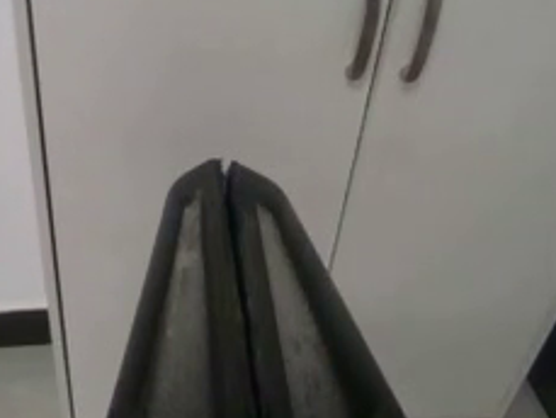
(1) Give me the range from the camera to the spot at pixel [324, 122]. Give it in inches. Just the number.
Solution: 24.4
(2) So which is further, the spot at pixel [511, 44] or the spot at pixel [394, 241]?
Solution: spot at pixel [394, 241]
(3) Tell me the distance from the viewpoint to the spot at pixel [324, 91]. Give it in inches. Just the number.
Solution: 23.5
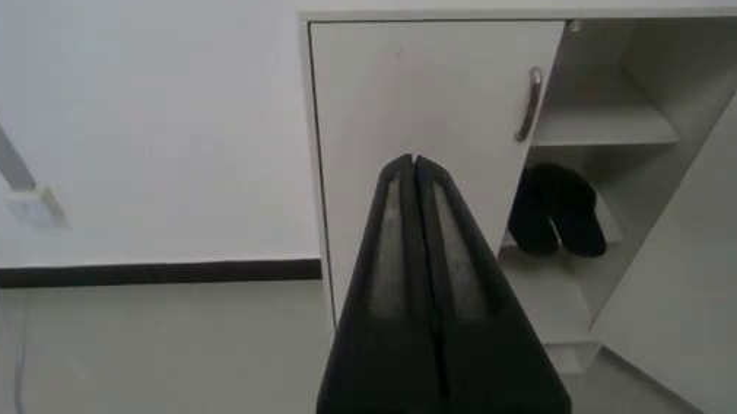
(4) Give me the range from the camera to the spot at pixel [247, 303]. Give it in inches. Just the number.
Solution: 43.6
(5) So which is further, the spot at pixel [232, 82] or the spot at pixel [330, 53]?
Solution: spot at pixel [232, 82]
(6) Tell me the distance from the viewpoint to the spot at pixel [458, 121]. Give it in inches. Just the number.
Solution: 20.4
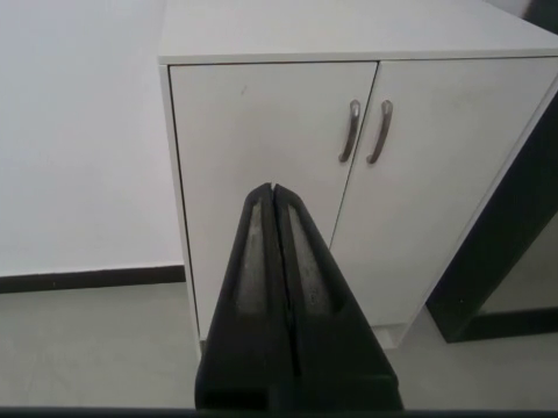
(7) Give me the range from the camera to the spot at pixel [22, 393]. Give it in inches. Just the number.
Solution: 33.3
(8) So which is further, the spot at pixel [442, 185] or the spot at pixel [410, 130]?
Solution: spot at pixel [442, 185]
(9) Tell me the distance from the viewpoint to the spot at pixel [423, 157]. Give it in inches. Just the number.
Solution: 22.8
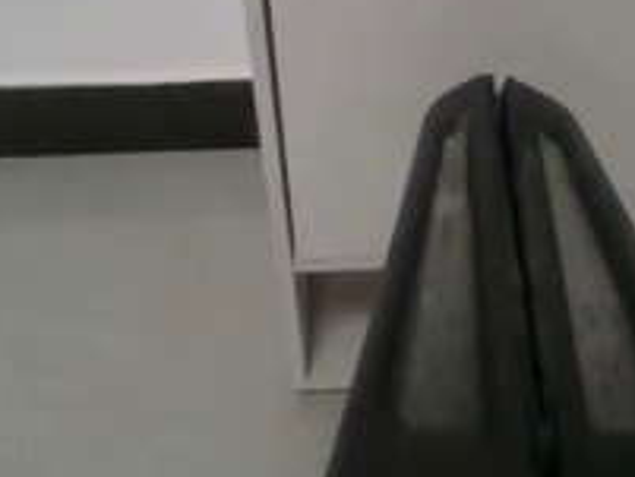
(10) Give me the range from the camera to the spot at pixel [342, 169]. Give it in inches. Just the number.
Solution: 22.6
(11) So which is further, the spot at pixel [608, 121] or the spot at pixel [83, 17]?
Solution: spot at pixel [83, 17]
(12) Tell me the distance from the viewpoint to the spot at pixel [314, 323]. Give it in inches. Just the number.
Solution: 30.0
